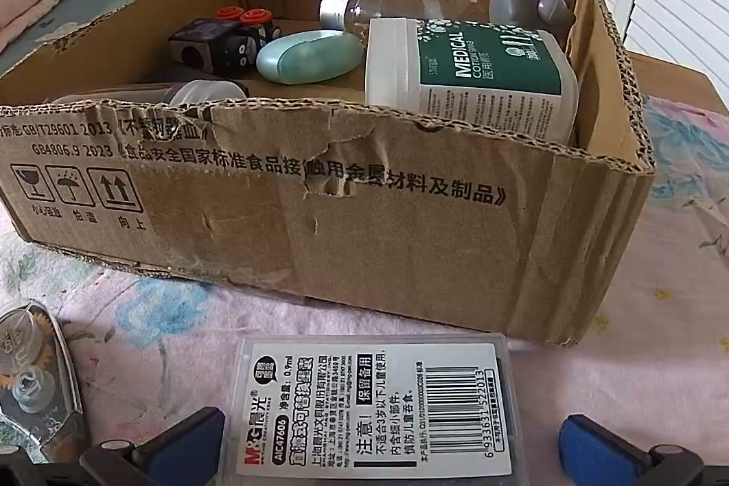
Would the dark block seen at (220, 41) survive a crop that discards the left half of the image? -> No
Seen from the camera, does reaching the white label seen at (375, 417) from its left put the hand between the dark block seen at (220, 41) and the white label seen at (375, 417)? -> Yes
